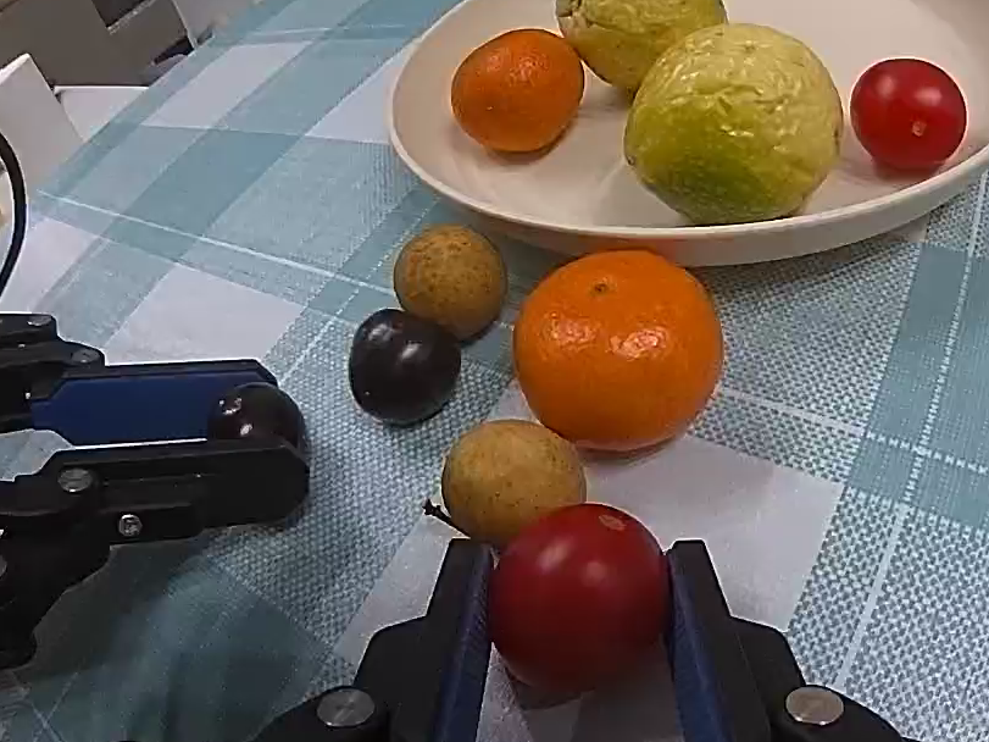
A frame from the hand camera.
### In 'the small yellow-brown fruit at (x=448, y=275) is ___ the camera than the red tomato at (x=583, y=583)', which phrase, closer to or farther from, would make the sentence right?
Farther from.

### If an editor dragged the two together until they overlapped, respecting occlusion by depth, which of the red tomato at (x=583, y=583) or the small yellow-brown fruit at (x=448, y=275) would stay fully visible?
The red tomato.

### Which has less clearance from the photo's bottom edge, the red tomato at (x=583, y=583) or the small yellow-brown fruit at (x=448, y=275)?
The red tomato.

